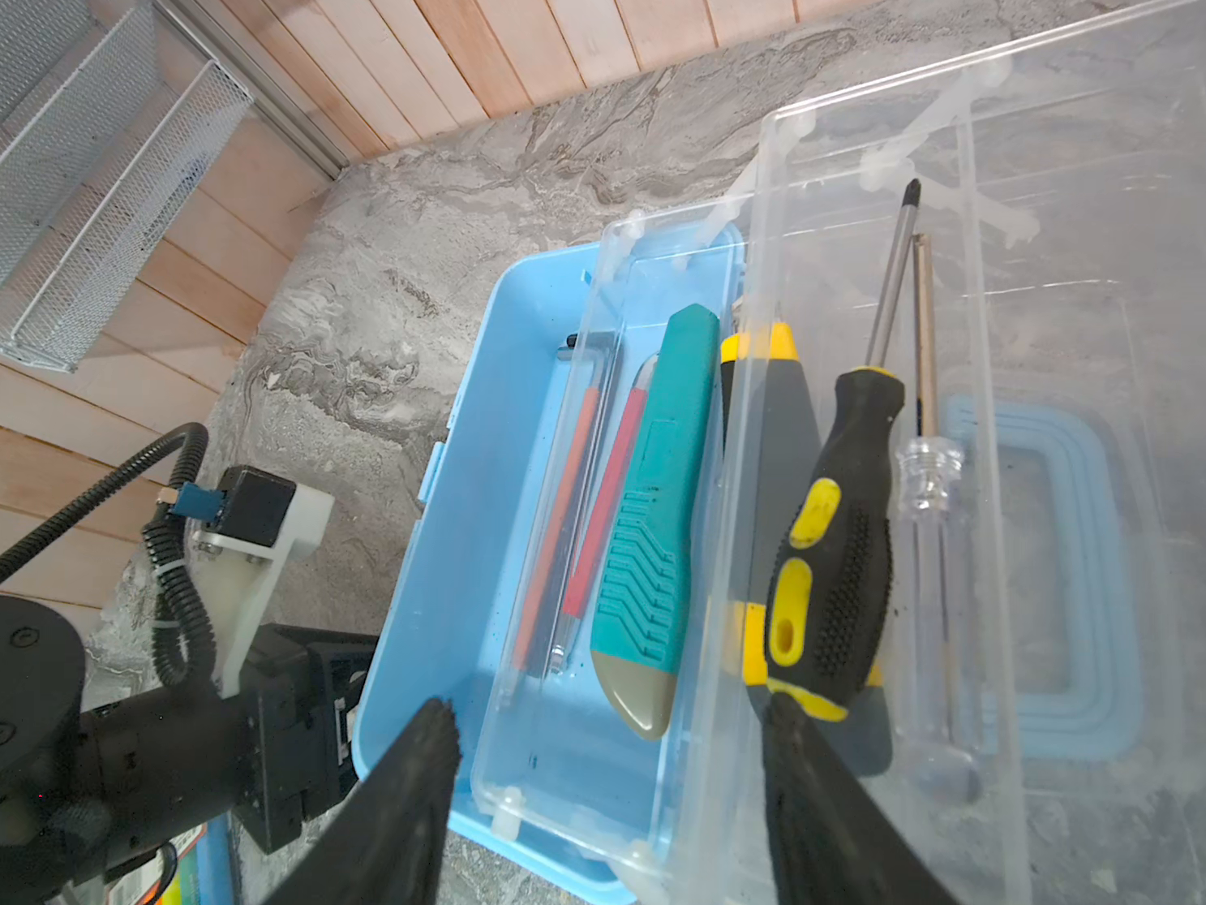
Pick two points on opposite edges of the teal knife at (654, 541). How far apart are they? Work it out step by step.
Actual size ≈ 15.6 cm
Edges: (623, 718), (697, 304)
Size in pixels = √((697 − 623)² + (718 − 304)²) = 421 px
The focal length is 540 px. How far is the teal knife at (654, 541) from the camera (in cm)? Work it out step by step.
Distance from the camera = focal length × actual size / size in pixels = 540 × 15.6 / 421 = 20.0 cm
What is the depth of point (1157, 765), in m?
0.177
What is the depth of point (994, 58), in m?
0.170
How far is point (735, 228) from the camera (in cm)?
25.1
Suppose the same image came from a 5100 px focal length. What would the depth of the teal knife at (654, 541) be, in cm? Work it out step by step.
Distance from the camera = focal length × actual size / size in pixels = 5100 × 15.6 / 421 = 189.0 cm
